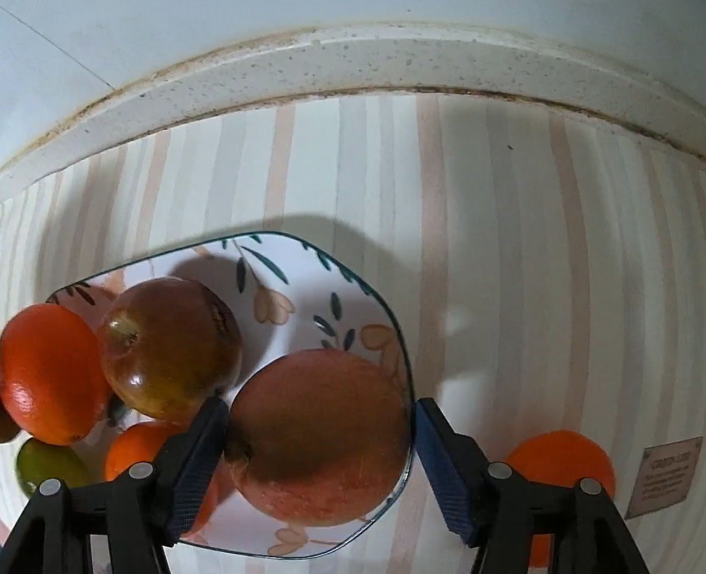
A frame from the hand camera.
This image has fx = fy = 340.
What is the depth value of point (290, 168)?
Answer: 18.3 centimetres
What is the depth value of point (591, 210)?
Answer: 15.6 centimetres
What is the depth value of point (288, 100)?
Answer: 19.0 centimetres
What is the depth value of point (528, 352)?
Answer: 15.1 centimetres
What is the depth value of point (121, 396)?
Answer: 11.1 centimetres
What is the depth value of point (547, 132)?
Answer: 16.6 centimetres
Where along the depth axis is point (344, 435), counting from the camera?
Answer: 9.1 centimetres
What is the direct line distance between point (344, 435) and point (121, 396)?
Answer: 9.7 centimetres
